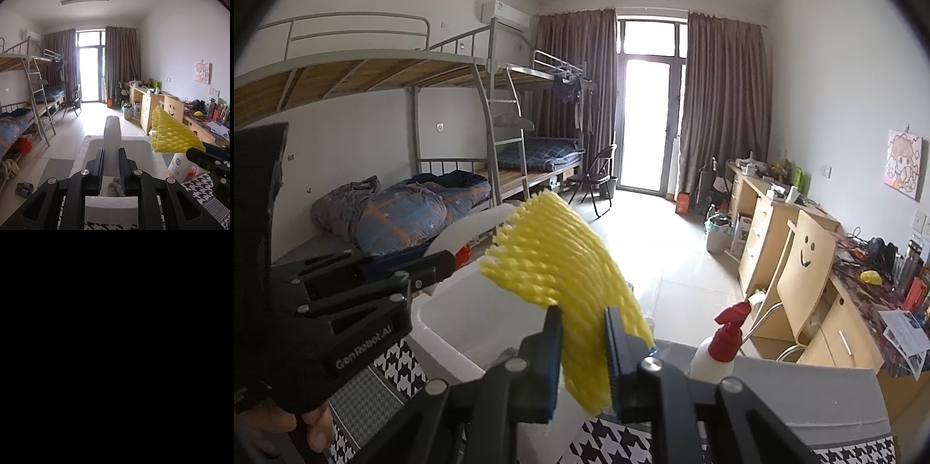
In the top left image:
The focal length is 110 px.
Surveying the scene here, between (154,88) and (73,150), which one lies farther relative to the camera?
(154,88)

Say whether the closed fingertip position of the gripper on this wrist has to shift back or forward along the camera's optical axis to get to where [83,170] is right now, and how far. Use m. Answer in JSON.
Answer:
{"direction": "back", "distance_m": 0.051}

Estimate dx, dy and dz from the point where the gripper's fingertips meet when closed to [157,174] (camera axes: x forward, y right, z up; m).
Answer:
(0.035, 0.082, -0.060)

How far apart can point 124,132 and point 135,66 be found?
2.404m

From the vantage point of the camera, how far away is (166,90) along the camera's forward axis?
2.058m

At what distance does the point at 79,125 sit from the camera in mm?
2178

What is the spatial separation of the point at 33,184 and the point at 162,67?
2.997 m

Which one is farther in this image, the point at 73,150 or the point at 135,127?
the point at 135,127

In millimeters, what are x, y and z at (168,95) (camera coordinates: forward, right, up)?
(1800, 975, 372)

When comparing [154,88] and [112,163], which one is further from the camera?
[154,88]

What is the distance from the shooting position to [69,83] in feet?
10.429

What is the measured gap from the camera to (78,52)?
3051 mm

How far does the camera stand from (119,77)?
11.279 feet

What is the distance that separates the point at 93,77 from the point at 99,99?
2.696ft

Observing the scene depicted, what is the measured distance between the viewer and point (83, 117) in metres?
2.559

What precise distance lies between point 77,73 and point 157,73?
2.449 meters

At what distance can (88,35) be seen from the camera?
9.633 ft

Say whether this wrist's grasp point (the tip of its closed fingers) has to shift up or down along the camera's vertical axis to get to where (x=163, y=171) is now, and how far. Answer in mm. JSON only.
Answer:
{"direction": "down", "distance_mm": 53}

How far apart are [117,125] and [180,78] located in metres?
1.934

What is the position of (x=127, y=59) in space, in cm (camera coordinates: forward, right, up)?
(326.3, 42.8, 183.9)

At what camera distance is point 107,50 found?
307.5 centimetres

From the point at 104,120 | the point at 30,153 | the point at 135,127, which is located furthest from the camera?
the point at 104,120

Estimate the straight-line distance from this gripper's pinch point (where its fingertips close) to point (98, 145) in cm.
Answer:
13.1

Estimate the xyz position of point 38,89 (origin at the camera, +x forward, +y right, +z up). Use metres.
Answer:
(1.395, -1.210, 0.432)

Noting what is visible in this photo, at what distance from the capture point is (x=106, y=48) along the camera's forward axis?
303.7cm

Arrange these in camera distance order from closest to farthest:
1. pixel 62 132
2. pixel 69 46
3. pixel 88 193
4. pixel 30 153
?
pixel 88 193, pixel 30 153, pixel 62 132, pixel 69 46

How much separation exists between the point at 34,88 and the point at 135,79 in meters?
2.814
